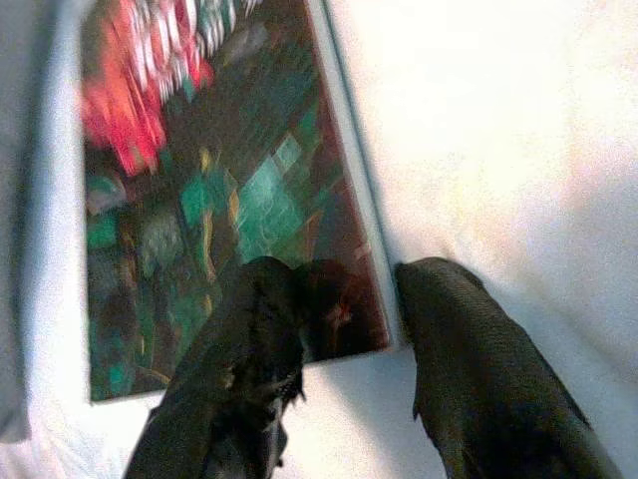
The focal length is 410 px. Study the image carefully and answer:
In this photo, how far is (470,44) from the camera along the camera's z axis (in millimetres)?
99

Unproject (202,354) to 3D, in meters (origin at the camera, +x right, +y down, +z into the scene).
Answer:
(-0.019, 0.020, 0.067)

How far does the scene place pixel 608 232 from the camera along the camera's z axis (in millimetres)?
79

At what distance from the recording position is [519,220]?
0.089m

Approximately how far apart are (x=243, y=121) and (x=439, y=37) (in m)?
0.063

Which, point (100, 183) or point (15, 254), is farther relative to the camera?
point (15, 254)

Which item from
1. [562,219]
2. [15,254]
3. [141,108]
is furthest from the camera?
[15,254]

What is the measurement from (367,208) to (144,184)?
0.367 feet

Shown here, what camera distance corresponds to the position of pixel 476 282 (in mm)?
87

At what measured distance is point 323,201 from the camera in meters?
0.108

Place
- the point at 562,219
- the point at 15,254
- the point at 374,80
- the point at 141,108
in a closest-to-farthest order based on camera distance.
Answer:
the point at 562,219 < the point at 374,80 < the point at 141,108 < the point at 15,254

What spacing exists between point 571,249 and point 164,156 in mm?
144

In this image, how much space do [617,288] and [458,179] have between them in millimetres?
39

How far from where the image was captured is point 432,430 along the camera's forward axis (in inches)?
2.90

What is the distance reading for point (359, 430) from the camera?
103mm

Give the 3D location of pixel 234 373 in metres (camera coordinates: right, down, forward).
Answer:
(-0.013, 0.021, 0.063)

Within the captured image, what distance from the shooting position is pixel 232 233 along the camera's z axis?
130 mm

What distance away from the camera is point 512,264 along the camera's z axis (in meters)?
0.088

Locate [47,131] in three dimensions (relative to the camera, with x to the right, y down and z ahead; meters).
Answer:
(-0.188, -0.073, 0.279)

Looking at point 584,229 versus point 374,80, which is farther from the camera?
point 374,80

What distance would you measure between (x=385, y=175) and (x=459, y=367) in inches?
2.16

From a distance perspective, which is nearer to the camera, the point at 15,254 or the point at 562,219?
the point at 562,219

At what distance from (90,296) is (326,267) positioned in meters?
0.143
